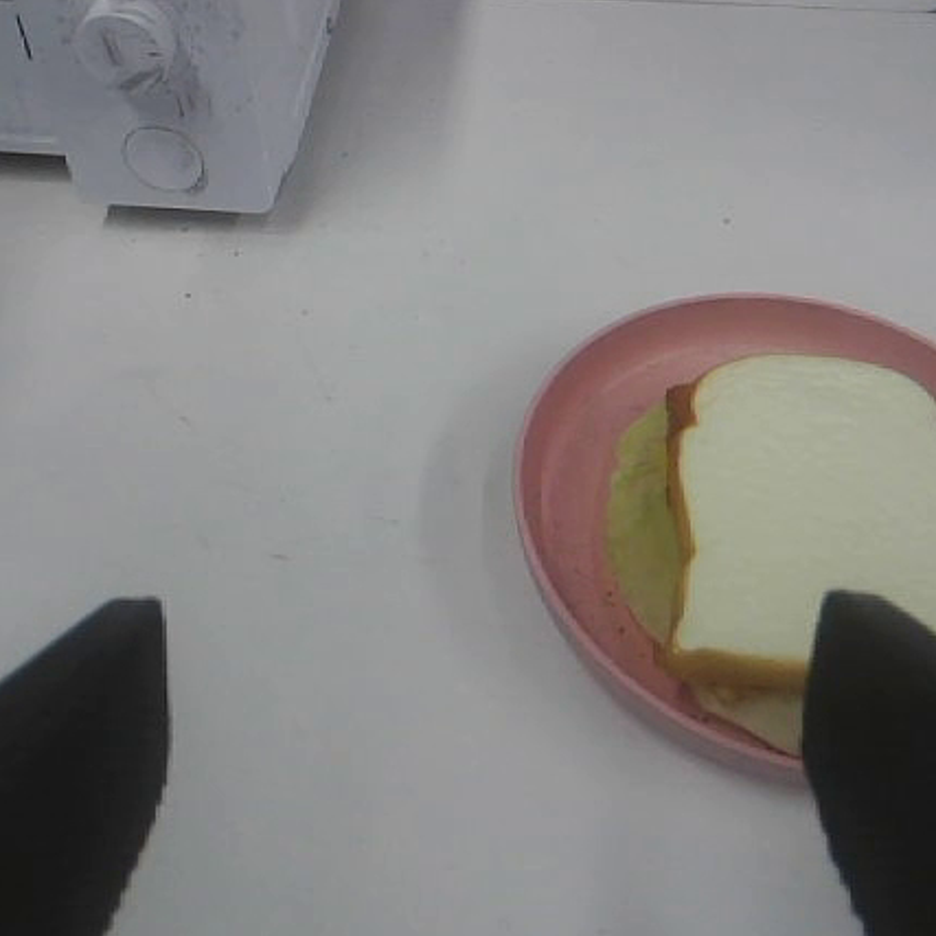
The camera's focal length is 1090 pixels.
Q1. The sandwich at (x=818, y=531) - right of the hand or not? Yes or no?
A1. yes

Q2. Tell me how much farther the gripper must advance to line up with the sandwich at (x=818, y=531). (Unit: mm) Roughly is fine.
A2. 224

